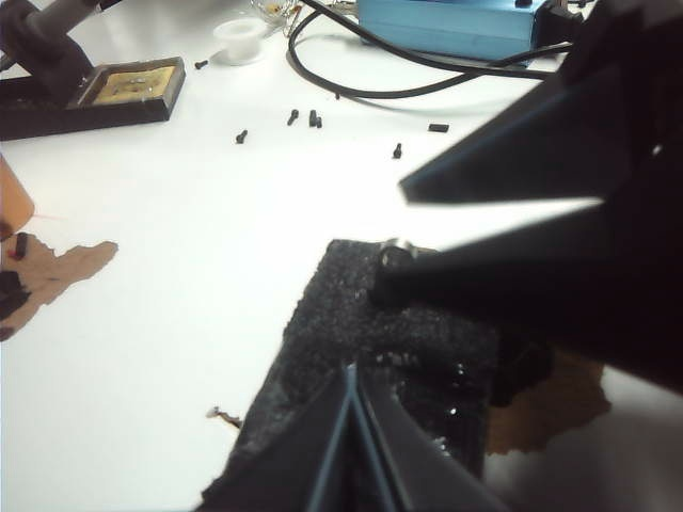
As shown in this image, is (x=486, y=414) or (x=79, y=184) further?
(x=79, y=184)

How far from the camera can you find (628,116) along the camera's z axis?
12.4 centimetres

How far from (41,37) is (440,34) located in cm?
28.0

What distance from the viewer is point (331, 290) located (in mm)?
174

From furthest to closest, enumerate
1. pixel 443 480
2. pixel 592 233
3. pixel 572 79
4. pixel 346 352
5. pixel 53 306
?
pixel 53 306 → pixel 346 352 → pixel 572 79 → pixel 592 233 → pixel 443 480

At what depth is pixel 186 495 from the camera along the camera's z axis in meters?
0.154

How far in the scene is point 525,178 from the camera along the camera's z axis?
0.462 ft

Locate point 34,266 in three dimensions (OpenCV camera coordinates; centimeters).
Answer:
(-15.4, 0.4, 23.7)

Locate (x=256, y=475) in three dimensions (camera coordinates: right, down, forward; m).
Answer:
(-0.012, 0.028, 0.062)

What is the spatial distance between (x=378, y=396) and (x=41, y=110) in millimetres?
341

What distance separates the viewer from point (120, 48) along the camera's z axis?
0.441 metres

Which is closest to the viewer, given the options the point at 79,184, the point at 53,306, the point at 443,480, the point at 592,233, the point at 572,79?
the point at 443,480

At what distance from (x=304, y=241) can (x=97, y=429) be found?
0.115m

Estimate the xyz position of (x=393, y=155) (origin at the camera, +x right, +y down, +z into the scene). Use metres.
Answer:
(0.025, -0.060, 0.285)

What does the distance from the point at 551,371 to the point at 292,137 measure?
0.208 metres

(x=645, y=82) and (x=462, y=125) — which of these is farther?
(x=462, y=125)

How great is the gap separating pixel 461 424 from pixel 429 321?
0.038 meters

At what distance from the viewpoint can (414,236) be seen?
9.29 inches

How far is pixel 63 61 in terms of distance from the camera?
34.2 centimetres

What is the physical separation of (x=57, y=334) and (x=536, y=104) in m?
0.203

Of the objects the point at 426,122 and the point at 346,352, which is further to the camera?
the point at 426,122

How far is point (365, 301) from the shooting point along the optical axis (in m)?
0.170

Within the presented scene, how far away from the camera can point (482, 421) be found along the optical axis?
136mm
